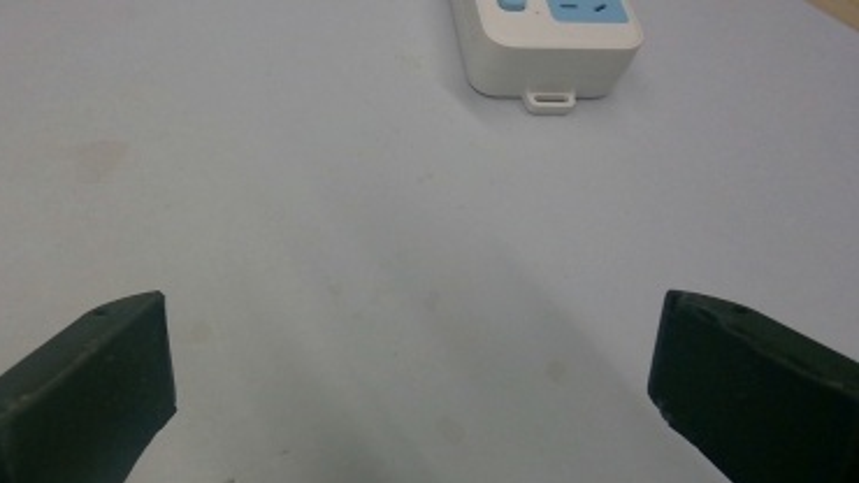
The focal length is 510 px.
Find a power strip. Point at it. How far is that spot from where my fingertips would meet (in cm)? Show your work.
Where the fingertips would meet: pixel (406, 307), depth ~ 11.2 cm
Power strip: pixel (553, 38), depth ~ 20.9 cm
Ahead = object depth - fingertip depth = 20.9 - 11.2 = 9.7 cm
Right of the fingertips ~ 6.9 cm
Down from the fingertips ~ -10.6 cm
Distance = sqrt(ahead**2 + right**2 + down**2) = sqrt(9.7**2 + 6.9**2 + (-10.6)**2) = 15.9 cm
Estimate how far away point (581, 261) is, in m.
0.192
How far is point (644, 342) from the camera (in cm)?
17.7
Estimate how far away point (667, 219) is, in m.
0.203
